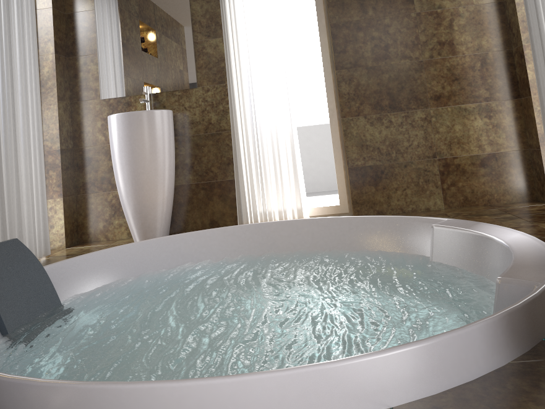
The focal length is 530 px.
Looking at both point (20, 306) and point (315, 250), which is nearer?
point (20, 306)

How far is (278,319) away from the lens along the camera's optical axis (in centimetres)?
164

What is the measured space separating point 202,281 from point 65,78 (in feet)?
8.45

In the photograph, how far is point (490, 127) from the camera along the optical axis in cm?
379

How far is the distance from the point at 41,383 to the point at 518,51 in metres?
3.61

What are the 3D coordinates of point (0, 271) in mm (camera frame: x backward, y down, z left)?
(-1861, 216, 899)

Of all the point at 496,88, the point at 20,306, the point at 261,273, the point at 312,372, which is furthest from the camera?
the point at 496,88

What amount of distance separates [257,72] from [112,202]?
1468mm

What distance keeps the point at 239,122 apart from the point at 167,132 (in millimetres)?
544

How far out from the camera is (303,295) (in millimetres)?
1851

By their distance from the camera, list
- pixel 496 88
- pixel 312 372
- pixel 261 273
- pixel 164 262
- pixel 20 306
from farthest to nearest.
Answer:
pixel 496 88 → pixel 164 262 → pixel 261 273 → pixel 20 306 → pixel 312 372

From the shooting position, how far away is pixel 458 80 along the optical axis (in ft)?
12.4

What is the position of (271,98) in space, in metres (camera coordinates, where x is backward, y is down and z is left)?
(-3.89, -0.77, 0.00)

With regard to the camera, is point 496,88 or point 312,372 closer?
point 312,372

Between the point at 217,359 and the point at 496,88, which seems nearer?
the point at 217,359

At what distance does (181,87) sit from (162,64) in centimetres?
24

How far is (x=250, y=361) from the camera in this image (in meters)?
1.37

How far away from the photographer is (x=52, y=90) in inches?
153

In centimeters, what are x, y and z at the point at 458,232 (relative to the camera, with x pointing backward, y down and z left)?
(-200, 10, -67)

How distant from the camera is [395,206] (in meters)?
3.92

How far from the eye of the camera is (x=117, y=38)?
3.98 metres

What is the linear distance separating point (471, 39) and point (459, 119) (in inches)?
23.1

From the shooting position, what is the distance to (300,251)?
2538 mm
